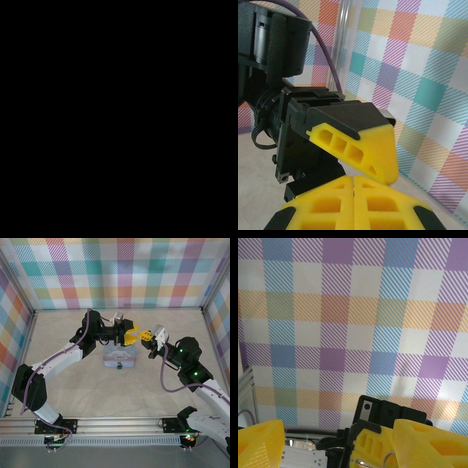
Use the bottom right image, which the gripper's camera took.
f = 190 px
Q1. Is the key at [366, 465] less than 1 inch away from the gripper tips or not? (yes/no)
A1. No.

